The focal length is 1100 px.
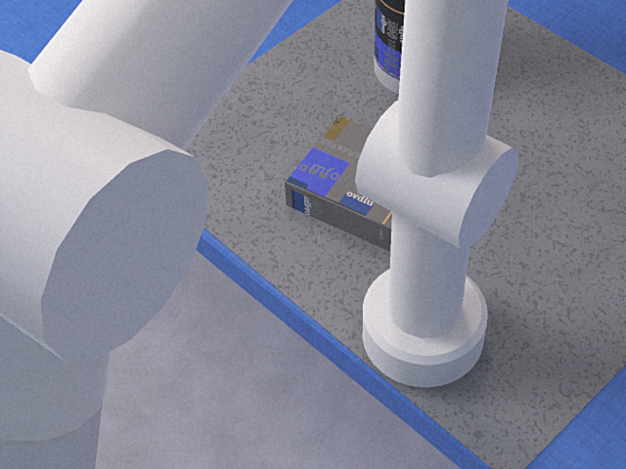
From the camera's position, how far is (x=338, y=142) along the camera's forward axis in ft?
2.56

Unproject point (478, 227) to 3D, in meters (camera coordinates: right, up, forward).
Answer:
(0.087, 0.004, 0.577)

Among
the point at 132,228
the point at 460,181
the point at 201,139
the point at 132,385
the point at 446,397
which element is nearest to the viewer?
the point at 132,228

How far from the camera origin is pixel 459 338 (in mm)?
668

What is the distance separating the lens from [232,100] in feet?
2.78

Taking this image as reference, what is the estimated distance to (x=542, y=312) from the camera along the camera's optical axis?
719mm

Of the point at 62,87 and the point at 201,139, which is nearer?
the point at 62,87

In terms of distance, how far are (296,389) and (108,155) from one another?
3.827 ft

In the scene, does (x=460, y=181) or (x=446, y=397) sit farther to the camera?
(x=446, y=397)

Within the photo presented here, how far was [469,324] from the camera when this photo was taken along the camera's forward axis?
674mm

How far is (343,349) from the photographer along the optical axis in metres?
0.71

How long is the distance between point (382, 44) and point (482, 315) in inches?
9.60

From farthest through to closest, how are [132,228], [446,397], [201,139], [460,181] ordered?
[201,139] > [446,397] > [460,181] > [132,228]

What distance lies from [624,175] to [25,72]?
590mm

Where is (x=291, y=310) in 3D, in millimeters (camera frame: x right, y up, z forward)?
(-14, -50, 730)

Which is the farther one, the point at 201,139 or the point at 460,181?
the point at 201,139

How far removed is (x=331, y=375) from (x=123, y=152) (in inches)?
46.22

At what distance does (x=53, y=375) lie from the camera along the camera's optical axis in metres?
0.30

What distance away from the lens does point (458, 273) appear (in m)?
0.62

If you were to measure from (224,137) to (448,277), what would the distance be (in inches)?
10.46

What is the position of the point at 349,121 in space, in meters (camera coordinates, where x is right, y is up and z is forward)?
(0.026, 0.081, 0.792)

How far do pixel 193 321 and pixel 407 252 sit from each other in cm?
89.0

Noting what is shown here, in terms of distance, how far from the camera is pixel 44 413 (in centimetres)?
30.5
